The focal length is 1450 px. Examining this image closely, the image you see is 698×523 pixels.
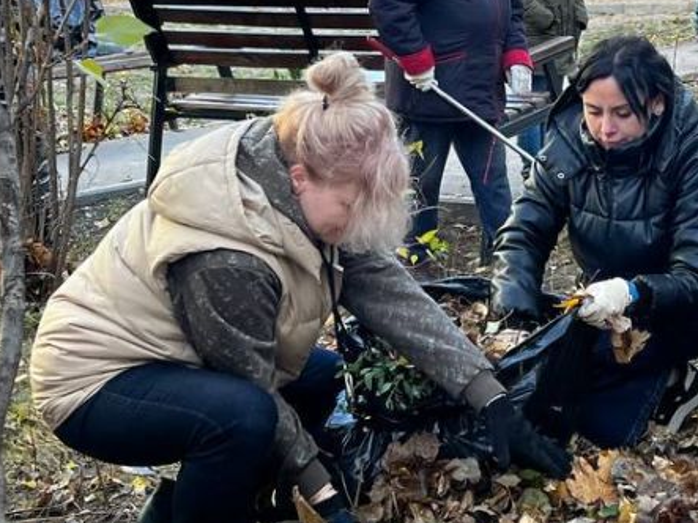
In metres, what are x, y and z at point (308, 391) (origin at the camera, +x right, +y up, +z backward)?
(-0.09, -0.31, -3.57)

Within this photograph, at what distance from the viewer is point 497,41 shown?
564cm

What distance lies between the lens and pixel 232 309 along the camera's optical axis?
9.65ft

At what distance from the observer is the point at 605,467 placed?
10.9ft

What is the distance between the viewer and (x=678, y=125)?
3.63 meters

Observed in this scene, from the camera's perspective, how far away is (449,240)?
250 inches

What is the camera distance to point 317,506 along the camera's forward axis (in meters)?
3.18

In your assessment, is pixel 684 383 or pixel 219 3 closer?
pixel 684 383

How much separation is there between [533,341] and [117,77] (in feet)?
34.1

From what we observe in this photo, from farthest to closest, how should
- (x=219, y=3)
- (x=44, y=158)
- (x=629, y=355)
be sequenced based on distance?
(x=219, y=3), (x=44, y=158), (x=629, y=355)

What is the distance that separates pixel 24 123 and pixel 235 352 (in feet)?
8.13

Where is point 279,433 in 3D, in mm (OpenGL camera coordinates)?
(-142, -361, -3116)

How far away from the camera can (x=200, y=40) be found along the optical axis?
7.22m

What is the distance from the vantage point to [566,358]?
11.4 ft

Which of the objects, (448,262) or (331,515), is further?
(448,262)

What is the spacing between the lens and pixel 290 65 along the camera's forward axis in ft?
23.1

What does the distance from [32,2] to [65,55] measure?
0.66ft

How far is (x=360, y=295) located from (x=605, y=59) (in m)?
0.89

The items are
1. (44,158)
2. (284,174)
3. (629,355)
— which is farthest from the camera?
(44,158)

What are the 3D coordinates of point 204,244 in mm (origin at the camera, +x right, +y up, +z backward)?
(-280, 34, -2887)

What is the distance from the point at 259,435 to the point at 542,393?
756mm

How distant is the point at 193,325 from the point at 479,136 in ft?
9.54
